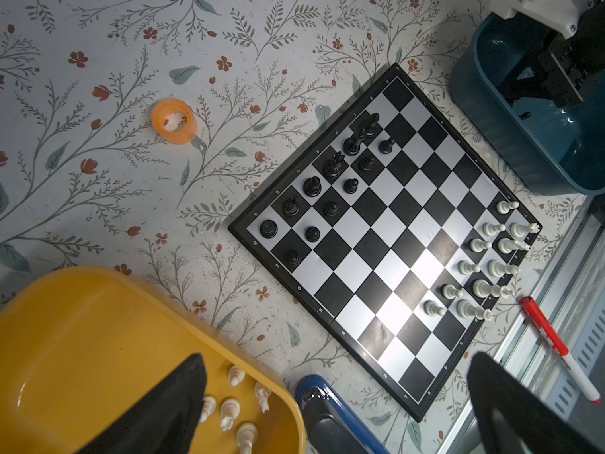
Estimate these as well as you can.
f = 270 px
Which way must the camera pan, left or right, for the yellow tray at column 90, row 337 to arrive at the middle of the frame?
left
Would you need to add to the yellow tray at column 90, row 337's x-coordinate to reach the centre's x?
yes
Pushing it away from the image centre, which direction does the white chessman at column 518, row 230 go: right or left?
right
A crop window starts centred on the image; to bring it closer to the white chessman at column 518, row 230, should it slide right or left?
right
